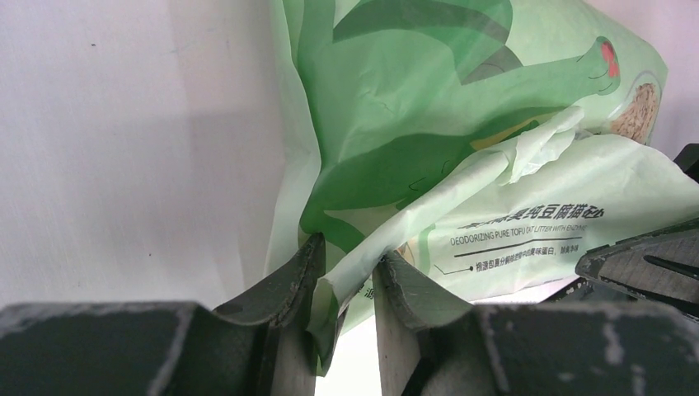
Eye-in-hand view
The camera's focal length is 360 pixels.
distance from camera to the point at 656,133? Give it in cm. No need to be exact. Reply in plain English.
Answer:
Measured from the camera, the point at 656,133 is 35 cm away.
What distance is there between the point at 530,183 and the point at 656,133? Give it in cm. No need to be exact. Reply in plain English.
Answer:
The direct distance between the point at 530,183 and the point at 656,133 works out to 29 cm.
Which object lies further away from the lens, the point at 530,183 or the point at 158,178? Reply in plain English.
Answer:
Checking the point at 530,183 against the point at 158,178, the farther from the camera turns out to be the point at 530,183.
Work out how far the point at 625,163 is from the camera's viewpoint. Give it in cm. No need to be exact. Reply in plain English.
Answer:
The camera depth at the point at 625,163 is 19 cm.
How far from the camera would you say the point at 377,72 is? Give it in cm. No need to be exact. Reply in plain English.
Answer:
Along the camera's viewing axis, the point at 377,72 is 12 cm out.
